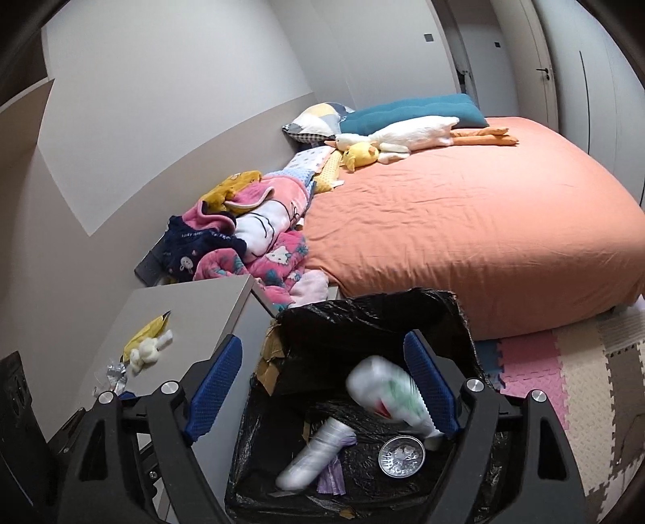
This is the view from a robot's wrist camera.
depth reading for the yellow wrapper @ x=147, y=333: 14.6 inches
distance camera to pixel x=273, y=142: 56.2 inches
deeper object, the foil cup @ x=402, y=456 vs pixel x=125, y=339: pixel x=125, y=339
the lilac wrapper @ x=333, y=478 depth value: 13.7 inches
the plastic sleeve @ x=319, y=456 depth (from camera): 14.5 inches
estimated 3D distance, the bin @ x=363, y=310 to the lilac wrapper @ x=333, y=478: 13.2 inches
